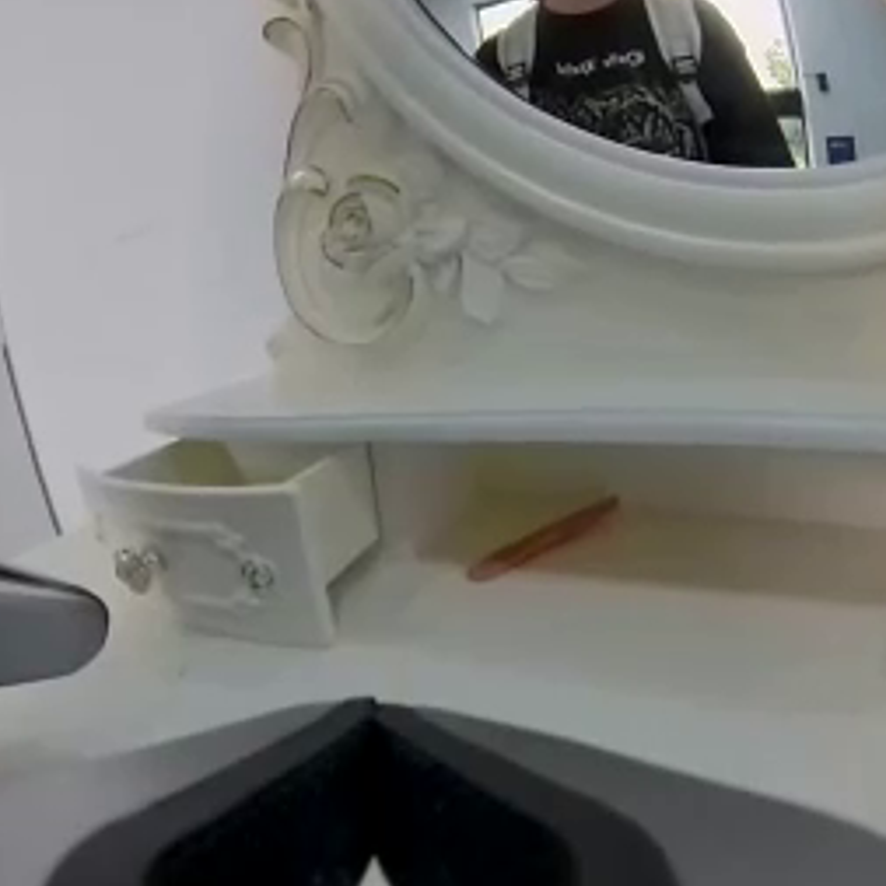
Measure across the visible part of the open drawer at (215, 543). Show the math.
Actual size ≈ 12.8 cm
Opposite edges: (110, 538), (366, 551)
Size in the image = √((366 − 110)² + (551 − 538)²) = 256 px
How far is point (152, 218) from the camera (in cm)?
46.8
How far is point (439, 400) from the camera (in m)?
0.259
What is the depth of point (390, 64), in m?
0.273
